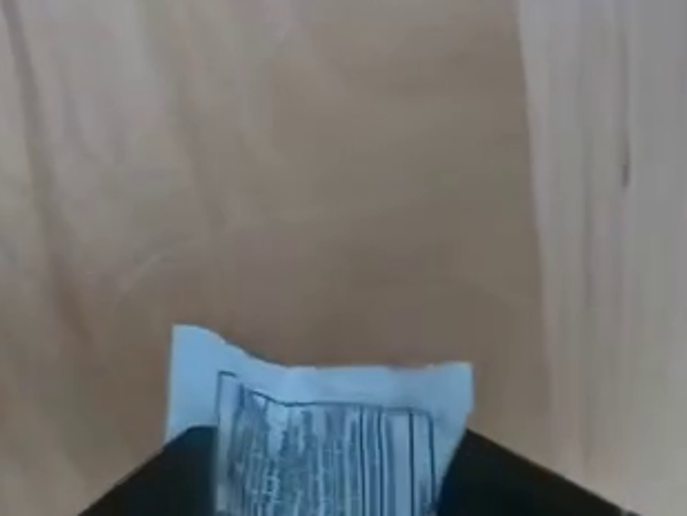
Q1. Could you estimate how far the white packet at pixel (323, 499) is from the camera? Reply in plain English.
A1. Close to 9.6 cm.

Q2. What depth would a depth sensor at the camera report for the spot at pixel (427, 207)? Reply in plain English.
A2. It's roughly 10.5 cm from the lens.

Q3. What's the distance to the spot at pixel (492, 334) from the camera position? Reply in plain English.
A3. The camera is 10.8 cm from the spot at pixel (492, 334).

